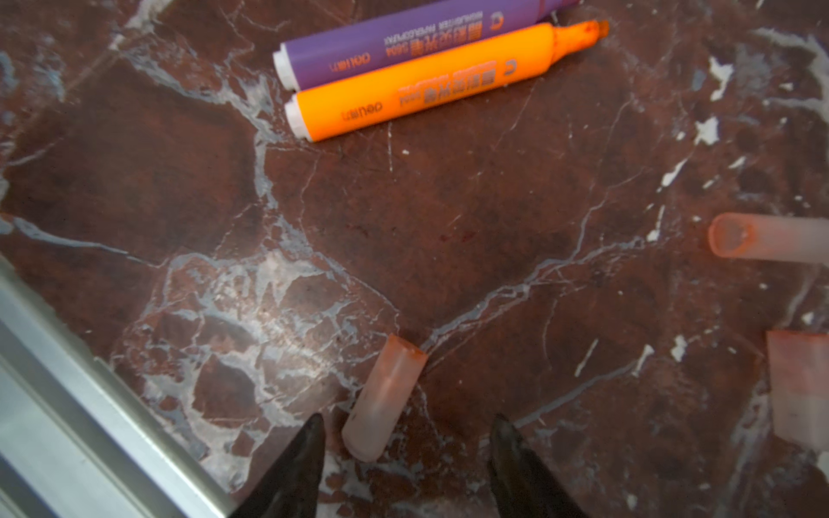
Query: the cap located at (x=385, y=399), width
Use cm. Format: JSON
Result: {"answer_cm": 1.5}
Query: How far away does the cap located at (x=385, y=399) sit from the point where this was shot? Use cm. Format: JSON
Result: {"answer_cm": 9.6}
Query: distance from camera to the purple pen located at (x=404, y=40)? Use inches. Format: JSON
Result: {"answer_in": 4.1}
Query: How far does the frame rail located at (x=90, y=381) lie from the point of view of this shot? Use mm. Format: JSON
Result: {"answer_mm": 107}
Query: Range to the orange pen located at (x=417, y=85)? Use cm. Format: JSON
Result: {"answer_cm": 10.3}
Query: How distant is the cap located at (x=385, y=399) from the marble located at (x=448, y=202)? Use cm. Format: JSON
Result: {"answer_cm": 7.0}
